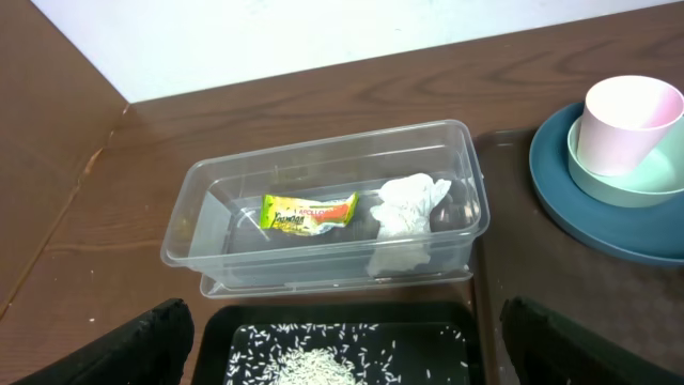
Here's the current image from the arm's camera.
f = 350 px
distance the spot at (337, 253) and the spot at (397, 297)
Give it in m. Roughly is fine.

0.10 m

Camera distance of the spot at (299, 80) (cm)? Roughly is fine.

63 cm

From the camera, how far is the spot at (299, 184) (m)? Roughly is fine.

0.44 m

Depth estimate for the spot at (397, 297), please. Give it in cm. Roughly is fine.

37 cm

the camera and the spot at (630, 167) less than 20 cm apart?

no

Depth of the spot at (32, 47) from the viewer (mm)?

572 mm

